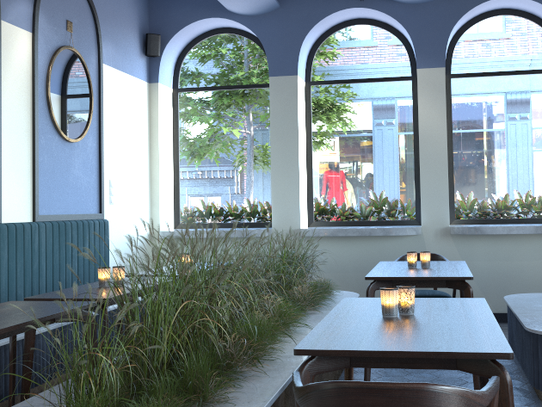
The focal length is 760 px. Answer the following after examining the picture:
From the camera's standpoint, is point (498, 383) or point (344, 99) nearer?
point (498, 383)

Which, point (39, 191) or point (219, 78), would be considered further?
point (219, 78)

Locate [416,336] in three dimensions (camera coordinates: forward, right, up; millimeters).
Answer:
(2733, 520, -471)

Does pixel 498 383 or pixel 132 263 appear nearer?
pixel 498 383

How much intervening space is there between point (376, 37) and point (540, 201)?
2.59 metres

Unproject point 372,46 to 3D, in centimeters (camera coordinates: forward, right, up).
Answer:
(867, 116, 181)

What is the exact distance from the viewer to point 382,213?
863 centimetres

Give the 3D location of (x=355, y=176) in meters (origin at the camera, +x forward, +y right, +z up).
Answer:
(8.70, 0.97, 0.31)

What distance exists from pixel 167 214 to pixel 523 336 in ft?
15.8

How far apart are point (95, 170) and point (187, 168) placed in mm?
1963

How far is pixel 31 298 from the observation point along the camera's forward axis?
166 inches

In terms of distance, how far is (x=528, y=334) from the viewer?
4867 millimetres

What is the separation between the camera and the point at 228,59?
9028 millimetres

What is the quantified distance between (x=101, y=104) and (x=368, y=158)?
10.1 ft

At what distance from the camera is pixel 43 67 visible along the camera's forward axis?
250 inches

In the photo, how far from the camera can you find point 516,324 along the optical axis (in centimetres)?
558

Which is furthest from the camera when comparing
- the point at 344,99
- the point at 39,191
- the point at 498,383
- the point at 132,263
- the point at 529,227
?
the point at 344,99

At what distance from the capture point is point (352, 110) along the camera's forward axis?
28.6 feet

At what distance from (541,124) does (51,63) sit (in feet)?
16.9

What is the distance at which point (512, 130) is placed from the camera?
27.4ft

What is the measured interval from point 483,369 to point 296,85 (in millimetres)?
6169

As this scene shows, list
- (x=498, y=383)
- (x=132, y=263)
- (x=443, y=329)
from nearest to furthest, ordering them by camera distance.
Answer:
(x=498, y=383)
(x=443, y=329)
(x=132, y=263)

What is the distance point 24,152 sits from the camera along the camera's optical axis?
6045mm
